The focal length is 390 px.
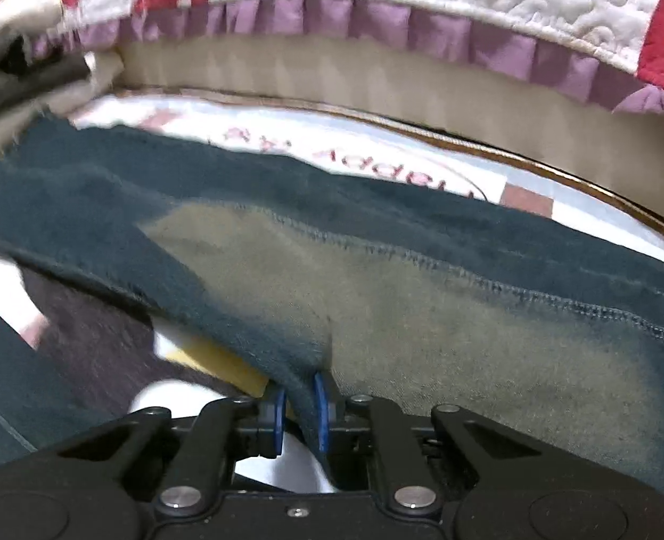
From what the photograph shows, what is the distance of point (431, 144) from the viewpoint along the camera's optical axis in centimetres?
35.4

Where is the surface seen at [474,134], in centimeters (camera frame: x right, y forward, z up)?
(14.4, 36.1, 13.5)

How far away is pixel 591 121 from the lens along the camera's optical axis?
0.924 ft

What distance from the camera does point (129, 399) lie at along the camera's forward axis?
0.561 ft

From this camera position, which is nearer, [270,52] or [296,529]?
[296,529]

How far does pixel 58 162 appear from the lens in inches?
13.65

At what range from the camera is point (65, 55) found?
454 millimetres

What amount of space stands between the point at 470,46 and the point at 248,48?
0.27 metres

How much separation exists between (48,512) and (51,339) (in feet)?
0.66

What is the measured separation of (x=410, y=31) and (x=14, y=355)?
402 mm

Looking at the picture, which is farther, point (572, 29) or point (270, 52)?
point (270, 52)

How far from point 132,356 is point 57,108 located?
0.53 m

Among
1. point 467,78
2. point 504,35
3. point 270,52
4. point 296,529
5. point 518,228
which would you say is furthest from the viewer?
point 270,52

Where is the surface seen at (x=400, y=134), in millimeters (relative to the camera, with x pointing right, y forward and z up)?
(69, 370, 133)

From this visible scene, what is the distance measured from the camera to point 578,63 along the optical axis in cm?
25.0

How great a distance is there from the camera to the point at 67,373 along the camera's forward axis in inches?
7.04

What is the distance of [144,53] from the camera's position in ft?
1.67

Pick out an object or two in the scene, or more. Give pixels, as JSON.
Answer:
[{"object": "printed lettering", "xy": [379, 168]}, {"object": "jeans", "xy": [408, 296]}]
